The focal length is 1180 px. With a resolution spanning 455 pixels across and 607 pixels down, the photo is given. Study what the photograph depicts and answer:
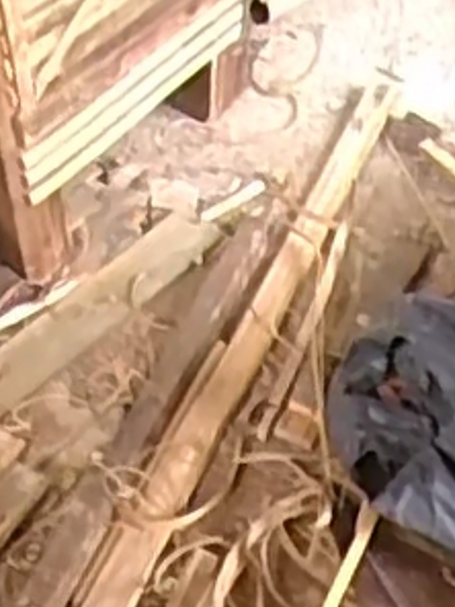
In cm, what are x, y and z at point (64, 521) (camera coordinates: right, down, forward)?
(-11.4, 15.3, 82.2)

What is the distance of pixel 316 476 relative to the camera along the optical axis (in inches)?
33.67

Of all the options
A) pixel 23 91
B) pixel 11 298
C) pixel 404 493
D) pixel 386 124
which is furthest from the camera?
pixel 386 124

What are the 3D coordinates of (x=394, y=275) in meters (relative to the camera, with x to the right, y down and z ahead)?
(0.139, -0.023, 1.000)

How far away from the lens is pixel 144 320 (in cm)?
96.0

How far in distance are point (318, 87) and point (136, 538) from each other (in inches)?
20.49

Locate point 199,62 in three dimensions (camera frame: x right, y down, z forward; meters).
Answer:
(-0.025, -0.211, 1.035)

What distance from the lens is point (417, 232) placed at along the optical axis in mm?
1022

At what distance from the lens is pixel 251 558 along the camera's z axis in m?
0.810

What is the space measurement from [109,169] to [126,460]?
0.333 metres

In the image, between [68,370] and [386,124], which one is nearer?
[68,370]

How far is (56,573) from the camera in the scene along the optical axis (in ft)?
2.620

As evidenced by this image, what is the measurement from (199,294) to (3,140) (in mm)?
208

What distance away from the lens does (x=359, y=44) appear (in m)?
1.196

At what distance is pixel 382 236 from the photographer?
1.021m

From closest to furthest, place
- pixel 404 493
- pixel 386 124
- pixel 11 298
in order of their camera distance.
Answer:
1. pixel 404 493
2. pixel 11 298
3. pixel 386 124

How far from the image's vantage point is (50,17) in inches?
33.60

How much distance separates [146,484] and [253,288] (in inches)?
8.69

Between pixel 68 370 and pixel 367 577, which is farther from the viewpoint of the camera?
pixel 68 370

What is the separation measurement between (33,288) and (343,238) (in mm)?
265

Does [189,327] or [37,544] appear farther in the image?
[189,327]

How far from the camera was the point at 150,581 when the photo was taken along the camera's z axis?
80.5cm

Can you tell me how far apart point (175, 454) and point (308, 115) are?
401 mm
